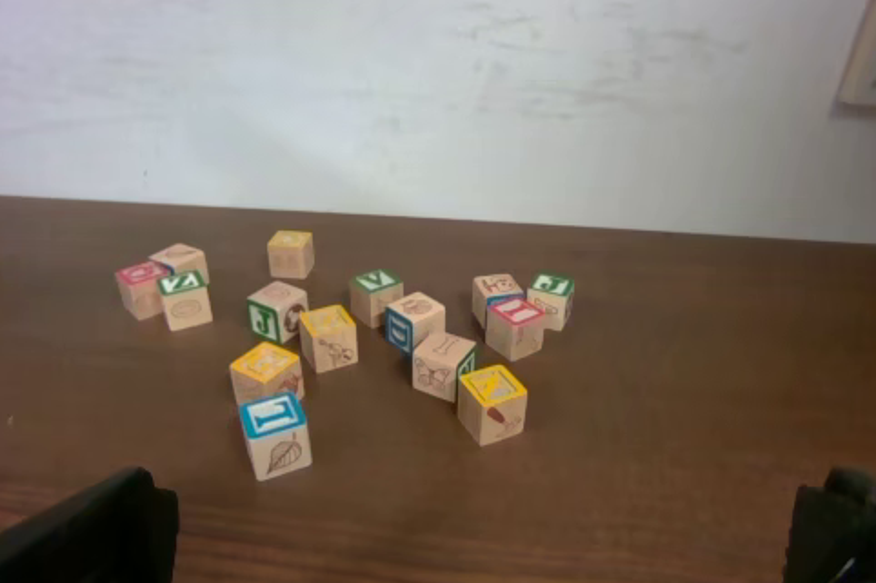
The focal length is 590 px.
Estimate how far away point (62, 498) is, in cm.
29.7
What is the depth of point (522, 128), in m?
0.575
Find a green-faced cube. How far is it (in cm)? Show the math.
Location: (553, 289)
Edge pixels: (528, 297), (571, 305)
Span in the image = √((571 − 528)² + (305 − 297)²) = 44 px
Physical span ≈ 3.2 cm
Distance from the camera = focal length × physical span / span in the image = 590 × 3.2 / 44 = 42.9 cm
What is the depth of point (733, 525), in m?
0.295
